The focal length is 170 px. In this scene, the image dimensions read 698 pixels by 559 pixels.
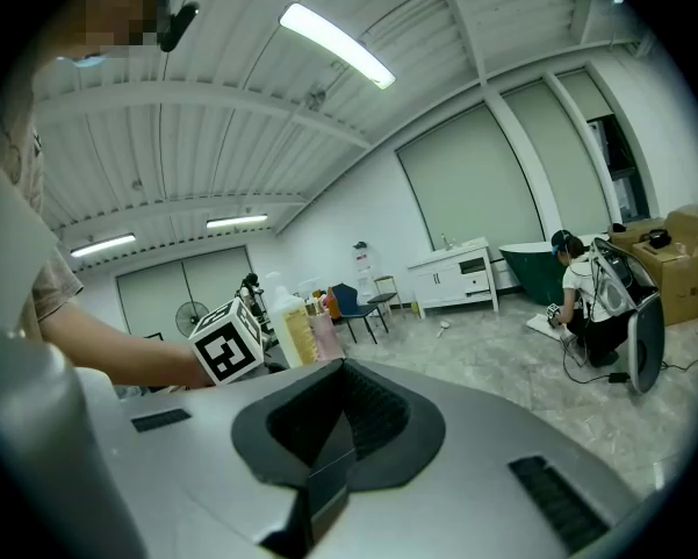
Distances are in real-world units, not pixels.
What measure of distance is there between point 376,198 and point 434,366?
2.654 meters

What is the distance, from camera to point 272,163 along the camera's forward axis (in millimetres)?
2296

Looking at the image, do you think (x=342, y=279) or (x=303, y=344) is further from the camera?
(x=342, y=279)

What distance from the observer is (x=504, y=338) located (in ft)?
3.987

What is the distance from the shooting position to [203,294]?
11.438 ft

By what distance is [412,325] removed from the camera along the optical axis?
2245mm

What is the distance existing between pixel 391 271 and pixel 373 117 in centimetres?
244.5

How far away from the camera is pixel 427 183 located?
91.87 inches

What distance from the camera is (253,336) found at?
0.188 metres

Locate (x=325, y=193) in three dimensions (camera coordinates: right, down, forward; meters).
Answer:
(-0.494, -1.844, 3.518)

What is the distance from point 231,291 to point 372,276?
3.490m

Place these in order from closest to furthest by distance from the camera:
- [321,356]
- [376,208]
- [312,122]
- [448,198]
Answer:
[321,356] < [312,122] < [448,198] < [376,208]

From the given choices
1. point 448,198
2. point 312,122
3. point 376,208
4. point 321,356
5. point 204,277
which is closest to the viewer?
point 321,356

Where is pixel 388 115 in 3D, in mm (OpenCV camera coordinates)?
(593, -2411, 1992)

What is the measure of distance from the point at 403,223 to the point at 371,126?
1629mm

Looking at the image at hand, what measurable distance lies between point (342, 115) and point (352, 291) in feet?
8.135

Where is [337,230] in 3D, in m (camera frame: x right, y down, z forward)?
(-0.239, -1.011, 3.549)

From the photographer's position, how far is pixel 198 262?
11.370 feet

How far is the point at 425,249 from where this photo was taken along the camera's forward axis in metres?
2.569

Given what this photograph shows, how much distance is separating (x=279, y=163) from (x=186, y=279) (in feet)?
11.187

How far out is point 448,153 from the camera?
6.606ft

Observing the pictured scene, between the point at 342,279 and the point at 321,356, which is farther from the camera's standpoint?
the point at 342,279

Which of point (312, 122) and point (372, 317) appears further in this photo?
point (372, 317)
